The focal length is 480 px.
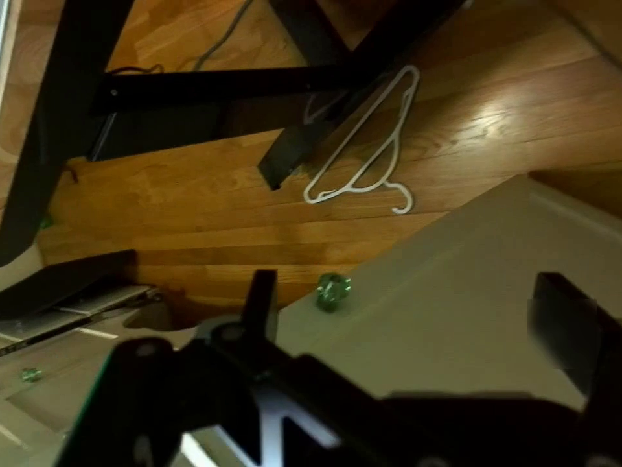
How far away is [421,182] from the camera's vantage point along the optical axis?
1.009 metres

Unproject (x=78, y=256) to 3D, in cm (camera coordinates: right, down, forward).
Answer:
(-114.5, 11.3, 234.4)

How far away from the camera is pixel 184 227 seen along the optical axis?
1637mm

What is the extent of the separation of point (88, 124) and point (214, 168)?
0.945m

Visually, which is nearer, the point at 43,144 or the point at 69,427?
the point at 43,144

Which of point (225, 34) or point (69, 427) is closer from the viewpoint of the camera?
point (69, 427)

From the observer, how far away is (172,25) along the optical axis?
1381mm

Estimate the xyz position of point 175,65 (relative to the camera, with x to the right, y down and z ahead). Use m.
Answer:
(-0.402, -0.500, 1.420)

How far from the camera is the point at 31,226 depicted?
63.4 centimetres

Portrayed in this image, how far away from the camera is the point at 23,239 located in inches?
25.80

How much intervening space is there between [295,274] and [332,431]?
1264mm

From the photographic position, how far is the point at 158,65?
1473 mm

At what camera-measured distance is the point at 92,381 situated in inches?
41.60

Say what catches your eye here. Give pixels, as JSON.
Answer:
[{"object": "white hanger", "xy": [370, 146]}]

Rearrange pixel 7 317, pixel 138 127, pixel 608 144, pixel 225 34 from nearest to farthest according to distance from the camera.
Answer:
pixel 138 127 < pixel 608 144 < pixel 225 34 < pixel 7 317

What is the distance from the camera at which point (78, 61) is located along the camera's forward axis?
40.8 cm

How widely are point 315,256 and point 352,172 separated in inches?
10.63

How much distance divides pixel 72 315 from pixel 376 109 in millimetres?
1472
